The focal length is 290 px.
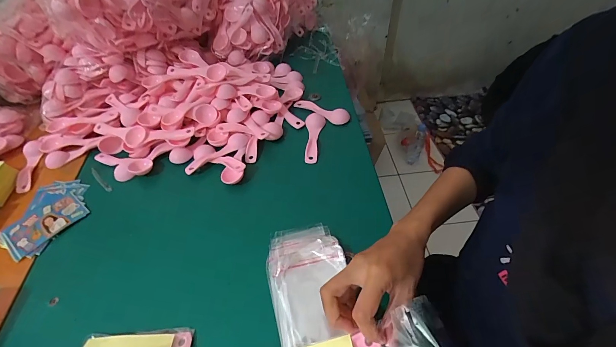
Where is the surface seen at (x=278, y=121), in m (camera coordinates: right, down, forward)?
(-0.053, -0.095, 0.534)

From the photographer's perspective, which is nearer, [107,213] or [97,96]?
[107,213]

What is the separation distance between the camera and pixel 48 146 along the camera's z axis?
20.04 inches

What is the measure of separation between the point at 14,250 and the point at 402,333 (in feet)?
1.625

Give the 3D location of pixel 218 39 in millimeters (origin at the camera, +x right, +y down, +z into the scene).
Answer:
(-179, -268, 586)

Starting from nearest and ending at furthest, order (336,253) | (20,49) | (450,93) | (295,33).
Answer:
(336,253), (20,49), (295,33), (450,93)

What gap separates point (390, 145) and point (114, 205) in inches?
47.50

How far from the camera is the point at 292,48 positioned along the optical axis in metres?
0.658

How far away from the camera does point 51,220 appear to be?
1.370ft

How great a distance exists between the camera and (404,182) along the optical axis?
4.622ft

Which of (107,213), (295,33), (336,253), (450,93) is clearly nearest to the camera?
(336,253)

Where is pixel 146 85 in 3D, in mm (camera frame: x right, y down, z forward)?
(-294, -161, 533)

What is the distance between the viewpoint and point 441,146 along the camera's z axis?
4.834 ft

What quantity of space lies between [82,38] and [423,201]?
23.36 inches

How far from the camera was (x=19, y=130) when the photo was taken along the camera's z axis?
20.50 inches

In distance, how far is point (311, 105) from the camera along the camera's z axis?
0.544 m

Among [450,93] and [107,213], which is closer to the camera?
[107,213]

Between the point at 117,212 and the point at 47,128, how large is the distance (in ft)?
0.731

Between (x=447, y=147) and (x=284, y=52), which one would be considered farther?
(x=447, y=147)

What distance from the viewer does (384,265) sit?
0.884 feet

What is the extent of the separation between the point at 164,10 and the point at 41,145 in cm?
31.4

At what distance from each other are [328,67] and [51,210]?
53.6 centimetres

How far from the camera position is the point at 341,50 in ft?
2.247
